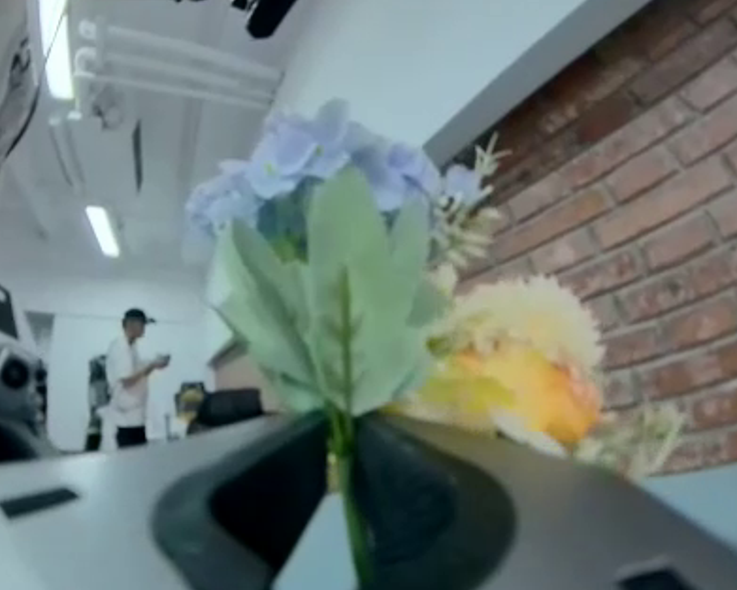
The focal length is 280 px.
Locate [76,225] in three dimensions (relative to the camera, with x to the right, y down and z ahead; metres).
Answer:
(-3.859, -0.860, 2.565)

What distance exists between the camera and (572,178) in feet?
1.38

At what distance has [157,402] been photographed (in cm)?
336.0

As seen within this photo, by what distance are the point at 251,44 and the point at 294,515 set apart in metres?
2.41

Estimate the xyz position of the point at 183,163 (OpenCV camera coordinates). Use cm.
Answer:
(-184.0, -131.4, 230.6)

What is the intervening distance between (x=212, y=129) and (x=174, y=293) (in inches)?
117.24

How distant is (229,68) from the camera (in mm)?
1366

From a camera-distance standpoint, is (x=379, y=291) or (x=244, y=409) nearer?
(x=379, y=291)

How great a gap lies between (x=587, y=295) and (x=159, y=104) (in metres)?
2.86

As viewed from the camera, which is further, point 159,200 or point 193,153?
point 159,200

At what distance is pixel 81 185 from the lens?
189.7 centimetres

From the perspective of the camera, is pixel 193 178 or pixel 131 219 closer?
pixel 193 178

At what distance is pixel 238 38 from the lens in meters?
1.38

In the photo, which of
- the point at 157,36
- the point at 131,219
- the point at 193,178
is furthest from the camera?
the point at 131,219

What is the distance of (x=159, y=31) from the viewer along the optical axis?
44.42 inches

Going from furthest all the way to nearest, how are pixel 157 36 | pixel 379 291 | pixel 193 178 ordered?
pixel 193 178, pixel 157 36, pixel 379 291

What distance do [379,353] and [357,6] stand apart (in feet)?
4.21

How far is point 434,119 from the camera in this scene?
1.642 feet

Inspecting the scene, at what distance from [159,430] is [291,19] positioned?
4798 millimetres

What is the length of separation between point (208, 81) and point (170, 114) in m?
0.78

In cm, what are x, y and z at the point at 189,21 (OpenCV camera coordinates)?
(-115.3, -181.6, 116.5)

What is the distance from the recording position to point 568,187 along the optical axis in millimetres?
428

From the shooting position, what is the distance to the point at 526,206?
493 millimetres
